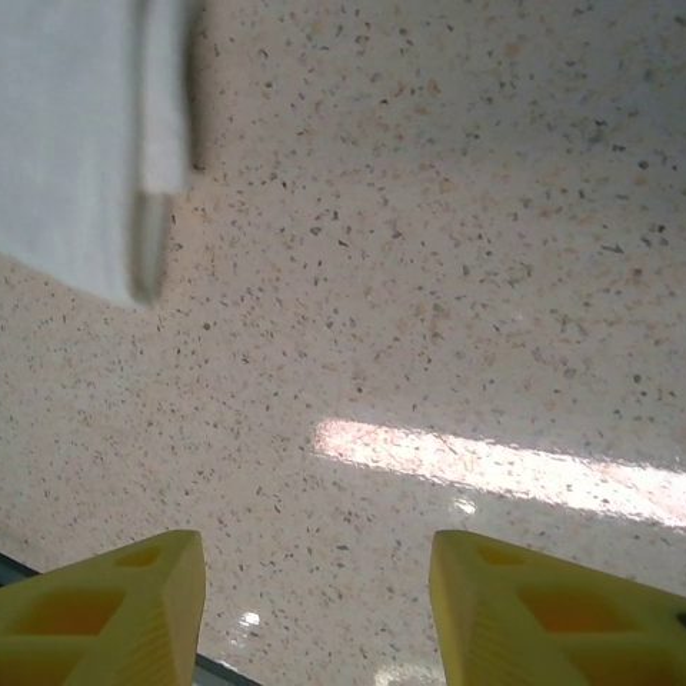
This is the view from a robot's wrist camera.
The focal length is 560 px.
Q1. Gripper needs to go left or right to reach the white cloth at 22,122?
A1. left

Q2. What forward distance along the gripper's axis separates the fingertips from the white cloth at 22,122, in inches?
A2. 9.1 in

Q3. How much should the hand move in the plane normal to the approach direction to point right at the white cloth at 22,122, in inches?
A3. left by 5.8 in, up by 2.0 in

